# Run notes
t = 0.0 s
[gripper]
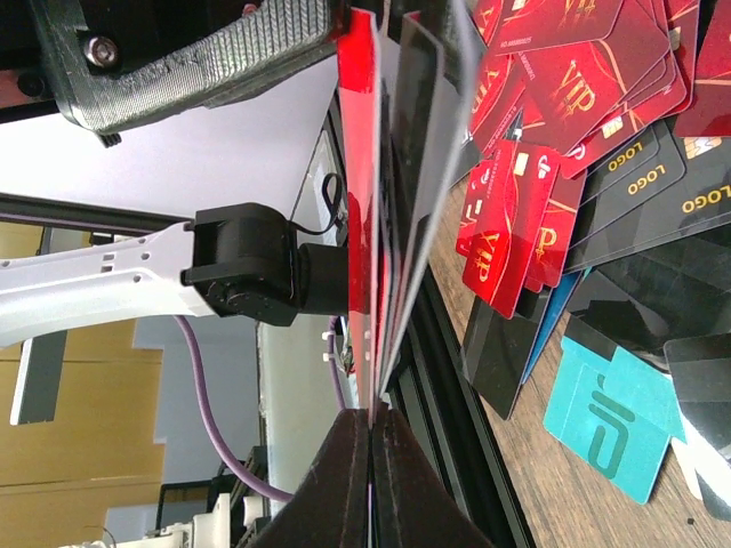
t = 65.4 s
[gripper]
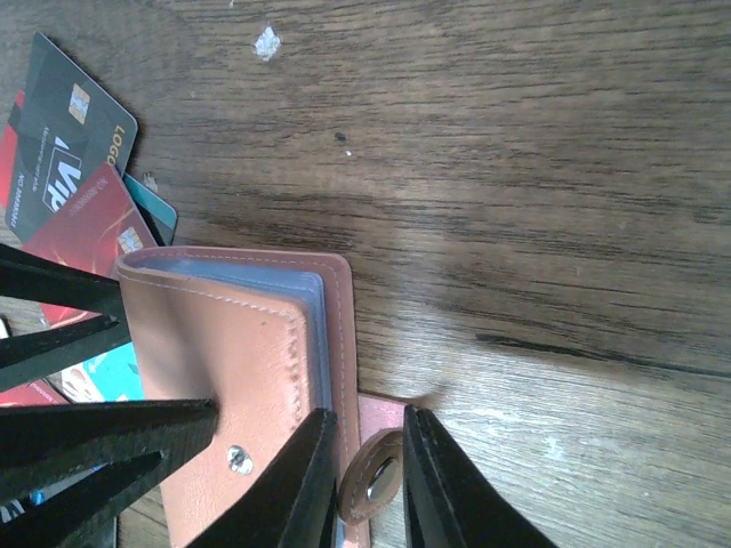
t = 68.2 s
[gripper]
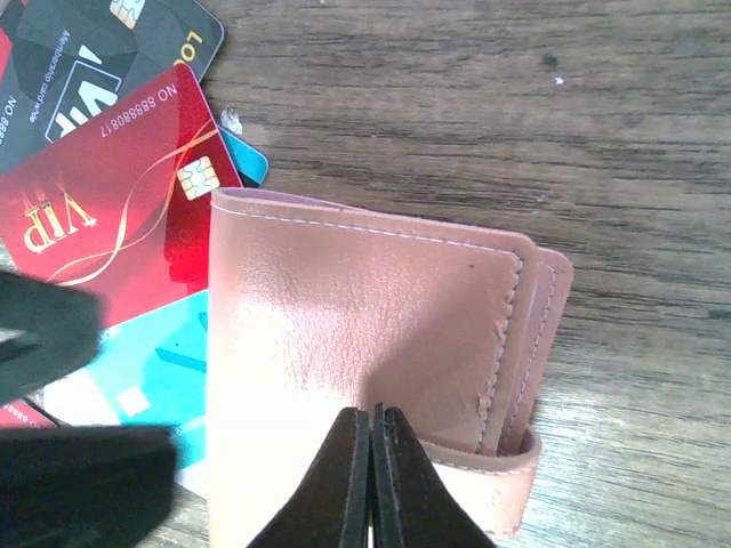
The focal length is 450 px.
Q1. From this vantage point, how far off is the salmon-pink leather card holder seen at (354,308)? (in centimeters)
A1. ~9.1 cm

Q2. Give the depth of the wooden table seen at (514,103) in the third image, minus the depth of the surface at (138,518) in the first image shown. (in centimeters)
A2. -259.4 cm

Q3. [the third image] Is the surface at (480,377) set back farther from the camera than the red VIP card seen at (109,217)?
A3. no

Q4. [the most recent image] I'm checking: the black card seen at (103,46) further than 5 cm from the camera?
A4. yes

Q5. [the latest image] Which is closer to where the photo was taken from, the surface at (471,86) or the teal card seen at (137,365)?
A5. the surface at (471,86)

